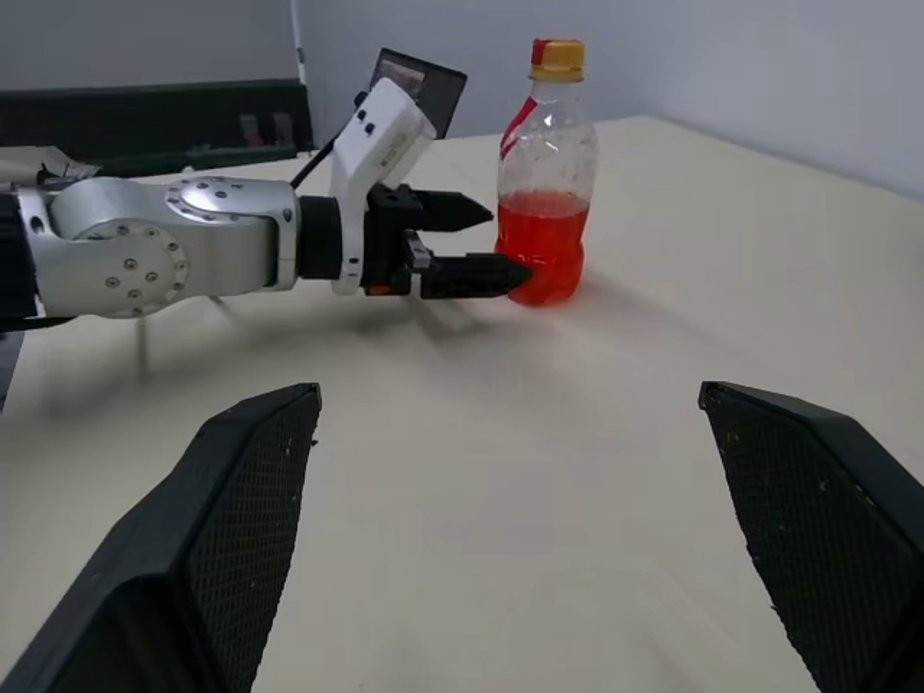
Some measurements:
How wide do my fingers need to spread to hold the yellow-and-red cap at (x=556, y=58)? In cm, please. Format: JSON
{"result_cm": 2.9}
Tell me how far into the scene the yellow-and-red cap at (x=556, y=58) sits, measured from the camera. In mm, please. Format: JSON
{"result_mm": 310}
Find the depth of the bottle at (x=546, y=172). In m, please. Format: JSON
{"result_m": 0.331}
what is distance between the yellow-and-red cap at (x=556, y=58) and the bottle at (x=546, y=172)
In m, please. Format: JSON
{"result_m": 0.061}
